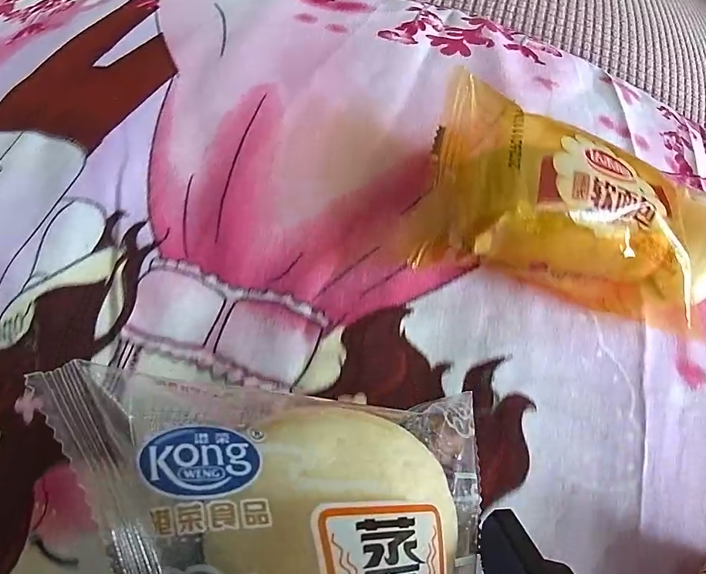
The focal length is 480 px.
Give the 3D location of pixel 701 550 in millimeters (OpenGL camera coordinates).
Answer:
(131, -86, -119)

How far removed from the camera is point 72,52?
0.597 feet

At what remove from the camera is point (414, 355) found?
0.455 ft

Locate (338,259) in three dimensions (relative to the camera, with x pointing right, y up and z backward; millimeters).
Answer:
(-5, 9, -149)

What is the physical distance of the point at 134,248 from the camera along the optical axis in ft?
0.46

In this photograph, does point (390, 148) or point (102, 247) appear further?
point (390, 148)

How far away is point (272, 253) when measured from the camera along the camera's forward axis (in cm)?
14.7

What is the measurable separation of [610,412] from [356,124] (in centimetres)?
13.7

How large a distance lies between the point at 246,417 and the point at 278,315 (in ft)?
0.19

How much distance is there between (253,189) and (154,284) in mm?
45

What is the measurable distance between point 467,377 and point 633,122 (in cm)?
18.6

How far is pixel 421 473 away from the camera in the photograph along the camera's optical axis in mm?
88

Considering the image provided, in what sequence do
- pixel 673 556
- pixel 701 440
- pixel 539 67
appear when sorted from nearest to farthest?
pixel 673 556 → pixel 701 440 → pixel 539 67

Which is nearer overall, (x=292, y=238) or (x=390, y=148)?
(x=292, y=238)

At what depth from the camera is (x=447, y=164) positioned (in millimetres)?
147

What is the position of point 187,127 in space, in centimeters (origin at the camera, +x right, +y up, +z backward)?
(-5.9, 6.1, -16.1)

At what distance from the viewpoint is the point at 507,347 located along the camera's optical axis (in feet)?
0.47

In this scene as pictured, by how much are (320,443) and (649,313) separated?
5.67 inches

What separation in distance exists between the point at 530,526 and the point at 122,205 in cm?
16.4

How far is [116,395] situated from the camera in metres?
0.08

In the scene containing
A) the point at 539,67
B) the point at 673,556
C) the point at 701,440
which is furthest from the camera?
the point at 539,67

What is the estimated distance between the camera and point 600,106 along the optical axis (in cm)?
21.4

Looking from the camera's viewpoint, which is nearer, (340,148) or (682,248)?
(682,248)
